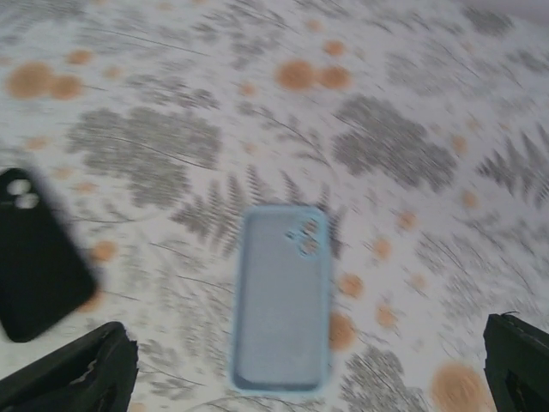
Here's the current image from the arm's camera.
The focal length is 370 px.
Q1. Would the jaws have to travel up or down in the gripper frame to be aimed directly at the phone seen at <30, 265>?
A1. Down

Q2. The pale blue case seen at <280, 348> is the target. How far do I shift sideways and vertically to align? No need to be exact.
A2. 2cm left, 16cm down

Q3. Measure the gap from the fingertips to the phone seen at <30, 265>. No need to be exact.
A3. Approximately 33cm

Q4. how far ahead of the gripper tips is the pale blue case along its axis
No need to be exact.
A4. Approximately 15cm

